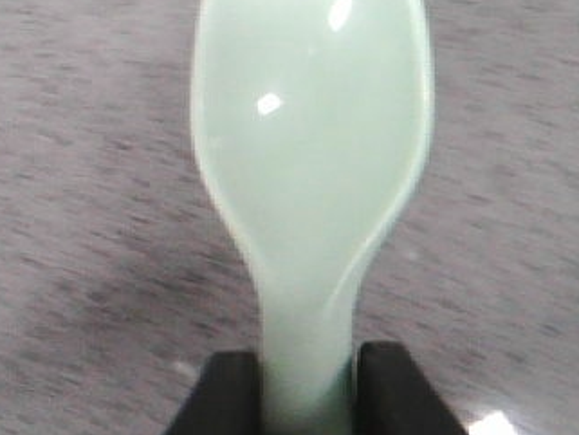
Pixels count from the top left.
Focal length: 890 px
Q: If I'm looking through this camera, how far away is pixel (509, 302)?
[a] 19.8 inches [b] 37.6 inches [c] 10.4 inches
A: c
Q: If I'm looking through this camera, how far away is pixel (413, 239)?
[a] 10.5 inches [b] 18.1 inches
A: a
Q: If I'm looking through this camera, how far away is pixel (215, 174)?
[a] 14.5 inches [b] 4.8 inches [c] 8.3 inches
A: b
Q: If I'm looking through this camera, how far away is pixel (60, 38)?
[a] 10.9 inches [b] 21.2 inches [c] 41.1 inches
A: a
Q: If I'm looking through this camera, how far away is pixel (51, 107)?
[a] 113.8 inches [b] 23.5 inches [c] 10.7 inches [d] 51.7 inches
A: c
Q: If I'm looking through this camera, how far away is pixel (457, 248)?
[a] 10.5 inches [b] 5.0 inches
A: a
